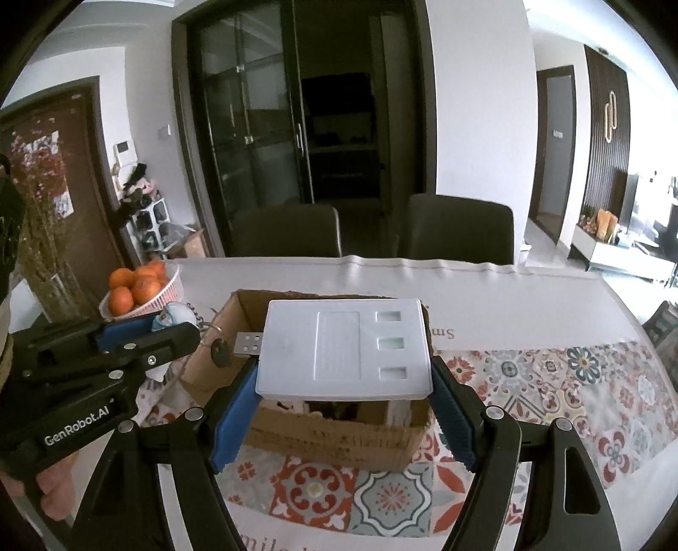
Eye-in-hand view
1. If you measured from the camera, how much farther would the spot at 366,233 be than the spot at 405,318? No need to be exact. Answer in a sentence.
Compared with the spot at 405,318, the spot at 366,233 is farther from the lens by 167 centimetres.
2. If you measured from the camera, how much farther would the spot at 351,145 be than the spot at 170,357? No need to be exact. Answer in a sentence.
Compared with the spot at 170,357, the spot at 351,145 is farther from the lens by 131 centimetres.
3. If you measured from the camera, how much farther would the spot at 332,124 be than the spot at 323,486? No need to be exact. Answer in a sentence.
Compared with the spot at 323,486, the spot at 332,124 is farther from the lens by 110 centimetres.
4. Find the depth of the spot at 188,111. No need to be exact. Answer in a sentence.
Looking through the camera, the spot at 188,111 is about 119 centimetres away.
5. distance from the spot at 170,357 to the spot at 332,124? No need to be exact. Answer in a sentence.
The direct distance between the spot at 170,357 and the spot at 332,124 works out to 161 centimetres.
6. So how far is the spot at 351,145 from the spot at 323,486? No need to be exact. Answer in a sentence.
The vector from the spot at 351,145 to the spot at 323,486 has a length of 163 centimetres.
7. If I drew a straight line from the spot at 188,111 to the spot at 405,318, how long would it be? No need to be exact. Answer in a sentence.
The spot at 405,318 lies at a distance from the spot at 188,111 of about 192 centimetres.
